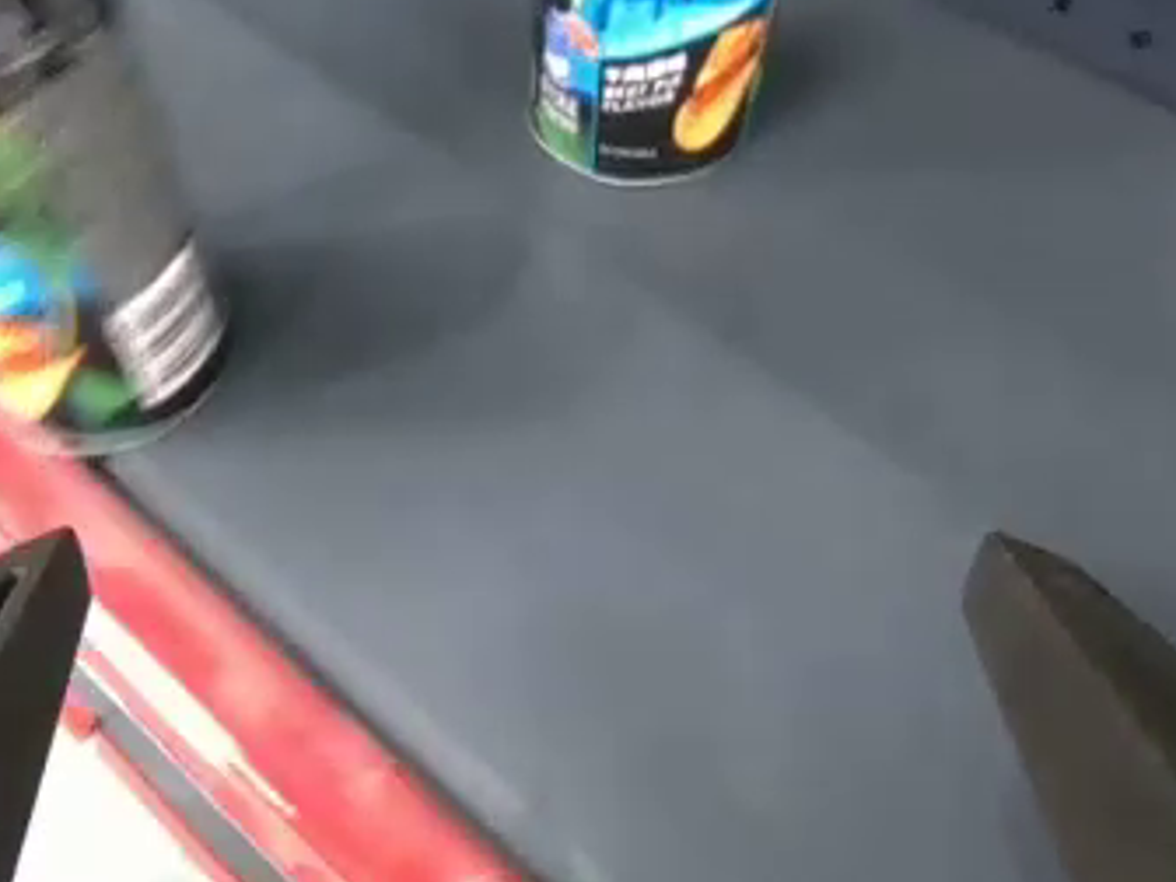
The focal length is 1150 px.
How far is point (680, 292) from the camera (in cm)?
31.0
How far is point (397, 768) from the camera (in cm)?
25.3
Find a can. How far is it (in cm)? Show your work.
Position in the image: (652, 43)
Endpoints: (537, 80), (757, 80)
Span in pixels = 757 - 537 = 220 px
Real span ~ 6.0 cm
Distance = focal length * real span / span in pixels = 1150 * 6.0 / 220 = 31.4 cm
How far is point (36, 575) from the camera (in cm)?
11.3
